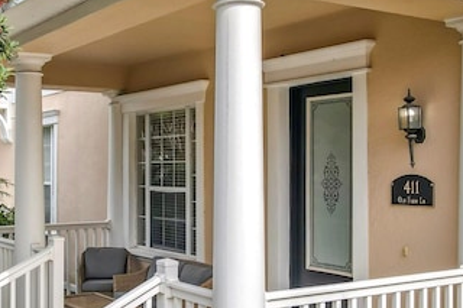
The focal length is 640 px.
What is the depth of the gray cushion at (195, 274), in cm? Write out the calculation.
Opposite edges: (178, 273), (212, 273)
True size ≈ 30.8 cm
Apparent size = 212 - 178 = 34 px
Depth = focal length · true size / apparent size = 640 · 30.8 / 34 = 579.8 cm
